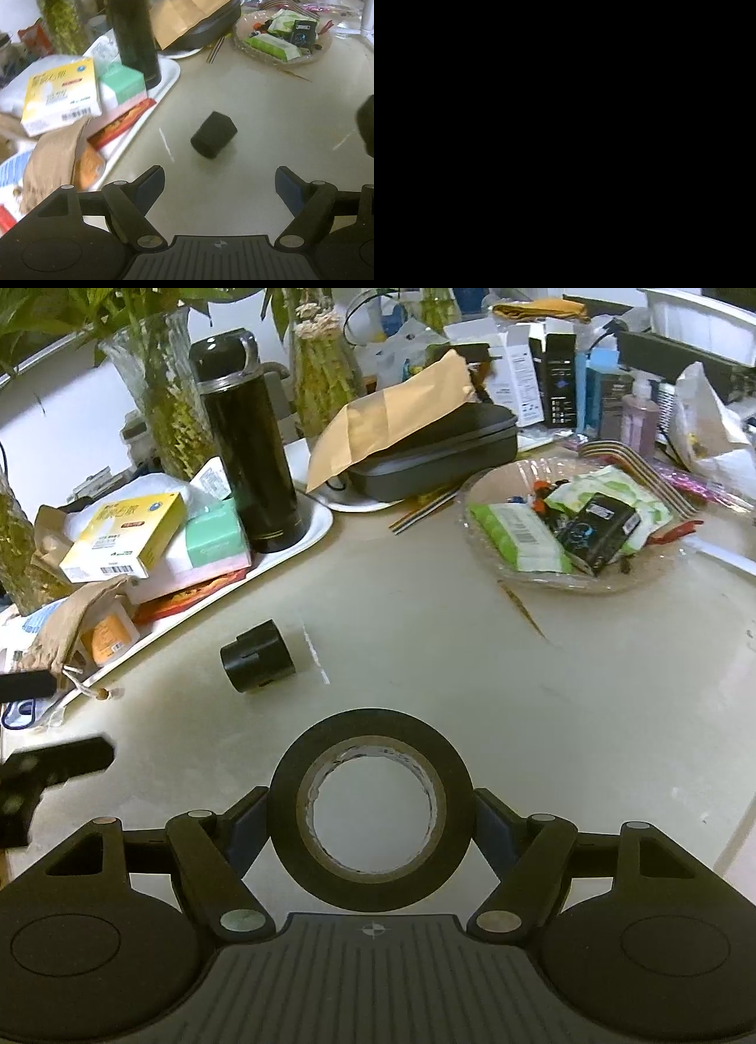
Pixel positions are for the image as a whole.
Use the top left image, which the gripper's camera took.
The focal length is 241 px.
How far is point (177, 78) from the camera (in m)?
0.434
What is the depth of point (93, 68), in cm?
29.9
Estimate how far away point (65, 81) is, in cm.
27.5
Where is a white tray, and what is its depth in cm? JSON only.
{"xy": [170, 81], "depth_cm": 39.6}
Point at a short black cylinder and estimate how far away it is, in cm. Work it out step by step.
Pixel: (214, 139)
Edges: (198, 153), (229, 117)
Size in the image = sqrt((229 - 198)**2 + (153 - 117)**2) = 48 px
Physical size ~ 5.9 cm
Depth = focal length * physical size / size in the image = 241 * 5.9 / 48 = 29.6 cm
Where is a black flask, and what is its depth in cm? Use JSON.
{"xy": [132, 23], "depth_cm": 32.9}
